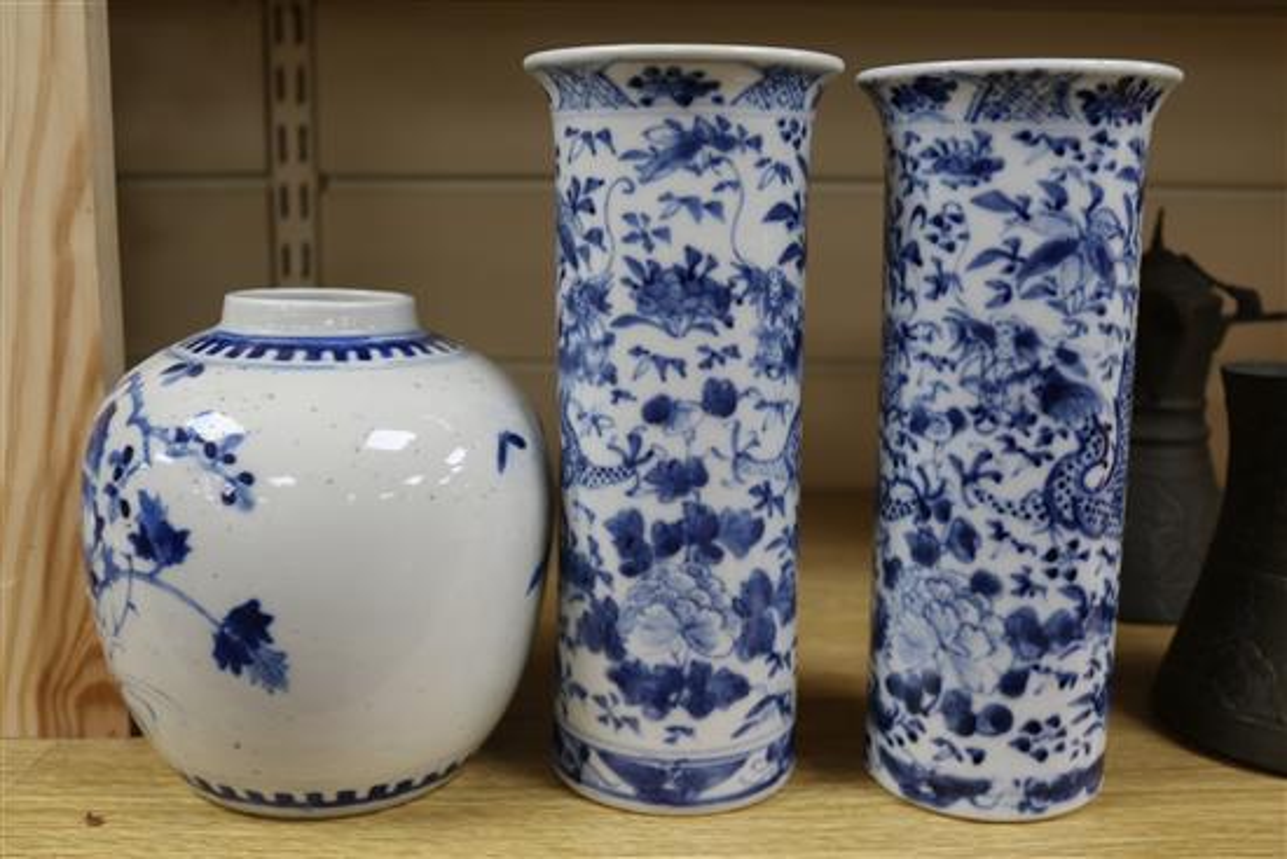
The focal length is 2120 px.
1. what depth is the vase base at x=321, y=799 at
The distance from the camera to the vase base at x=321, y=799 is 32.7 inches.
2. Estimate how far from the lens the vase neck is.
From the lens, the vase neck is about 32.6 inches away.
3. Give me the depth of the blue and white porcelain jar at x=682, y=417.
In camera coordinates, the blue and white porcelain jar at x=682, y=417 has a depth of 32.4 inches.
